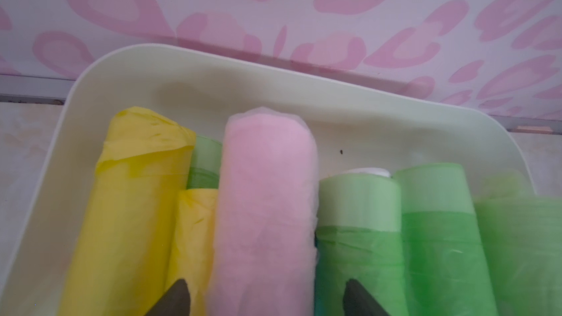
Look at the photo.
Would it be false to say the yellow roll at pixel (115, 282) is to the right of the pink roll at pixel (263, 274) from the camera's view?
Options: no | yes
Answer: yes
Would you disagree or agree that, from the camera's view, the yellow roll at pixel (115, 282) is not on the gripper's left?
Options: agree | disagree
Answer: disagree
